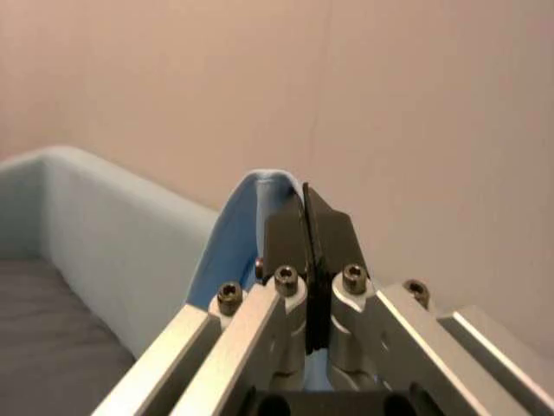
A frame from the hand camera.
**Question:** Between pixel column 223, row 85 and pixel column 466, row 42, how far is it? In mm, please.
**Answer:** 552 millimeters

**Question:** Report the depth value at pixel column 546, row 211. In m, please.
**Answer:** 0.426 meters

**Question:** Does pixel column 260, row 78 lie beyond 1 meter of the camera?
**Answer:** nope

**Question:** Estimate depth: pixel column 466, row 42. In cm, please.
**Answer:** 46.9 centimeters

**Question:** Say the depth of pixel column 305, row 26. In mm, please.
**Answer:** 627 millimeters

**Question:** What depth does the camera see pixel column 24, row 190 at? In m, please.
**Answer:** 1.062 meters

